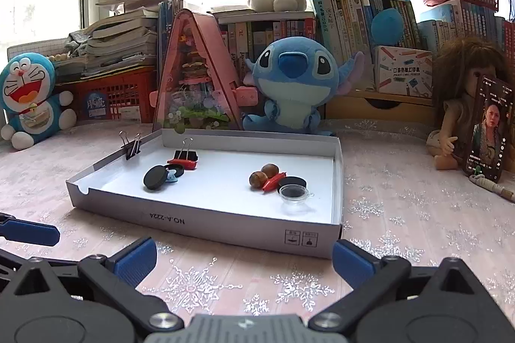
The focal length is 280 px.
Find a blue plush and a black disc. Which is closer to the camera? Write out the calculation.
Blue plush: pixel (297, 73), depth ~ 41.9 cm
Black disc: pixel (156, 176), depth ~ 33.3 cm
Comparison: 33.3 < 41.9
Closer: black disc
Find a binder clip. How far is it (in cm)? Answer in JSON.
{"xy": [186, 159], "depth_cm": 39.8}
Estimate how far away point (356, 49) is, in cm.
52.9
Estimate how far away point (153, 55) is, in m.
0.578
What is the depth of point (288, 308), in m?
0.177
